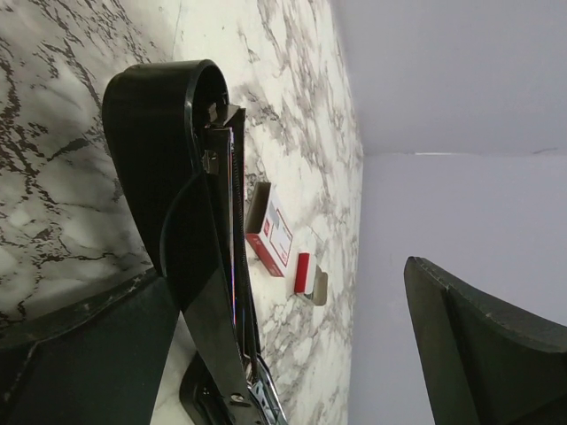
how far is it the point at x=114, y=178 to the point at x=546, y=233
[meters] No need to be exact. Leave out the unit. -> 0.88
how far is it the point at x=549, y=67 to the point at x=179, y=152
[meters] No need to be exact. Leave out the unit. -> 0.64
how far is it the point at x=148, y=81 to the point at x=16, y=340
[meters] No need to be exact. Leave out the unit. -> 0.06
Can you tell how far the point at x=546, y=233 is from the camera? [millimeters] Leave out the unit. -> 768
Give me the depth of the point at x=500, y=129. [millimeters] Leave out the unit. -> 730
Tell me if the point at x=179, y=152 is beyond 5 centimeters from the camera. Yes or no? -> Yes
